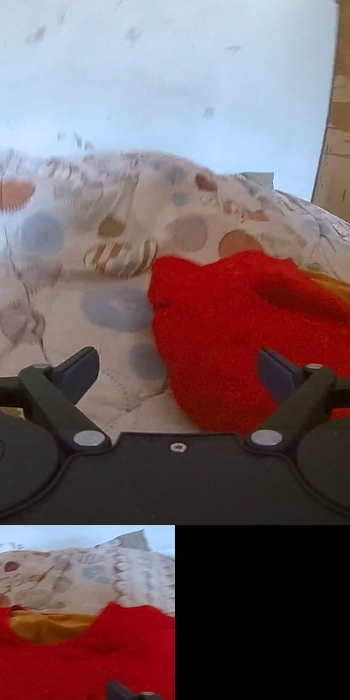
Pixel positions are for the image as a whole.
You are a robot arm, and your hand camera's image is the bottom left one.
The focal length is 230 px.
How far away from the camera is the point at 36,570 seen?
54.4cm

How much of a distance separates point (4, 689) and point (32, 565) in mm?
406

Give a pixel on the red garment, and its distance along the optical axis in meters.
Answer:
(71, 660), 0.265 meters

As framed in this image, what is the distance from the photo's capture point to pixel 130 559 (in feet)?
1.787

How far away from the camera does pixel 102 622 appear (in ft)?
1.024

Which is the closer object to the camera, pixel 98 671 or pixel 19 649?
pixel 98 671

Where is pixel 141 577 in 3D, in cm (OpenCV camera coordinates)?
(11.5, -7.4, 46.0)

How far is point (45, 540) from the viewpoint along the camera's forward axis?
50.90 inches

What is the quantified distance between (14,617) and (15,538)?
3.543 feet

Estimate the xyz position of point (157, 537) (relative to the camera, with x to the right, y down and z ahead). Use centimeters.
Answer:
(42.7, -44.1, 124.5)

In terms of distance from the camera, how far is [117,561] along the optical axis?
543mm

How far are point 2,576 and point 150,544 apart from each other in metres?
0.997

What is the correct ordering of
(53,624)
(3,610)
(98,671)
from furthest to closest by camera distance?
(3,610)
(53,624)
(98,671)

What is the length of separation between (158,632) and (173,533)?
1.154m

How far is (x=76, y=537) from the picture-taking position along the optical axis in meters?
1.277

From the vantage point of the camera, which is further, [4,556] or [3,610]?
[4,556]

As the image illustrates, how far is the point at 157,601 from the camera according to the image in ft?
1.282

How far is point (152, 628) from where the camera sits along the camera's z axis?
11.43 inches
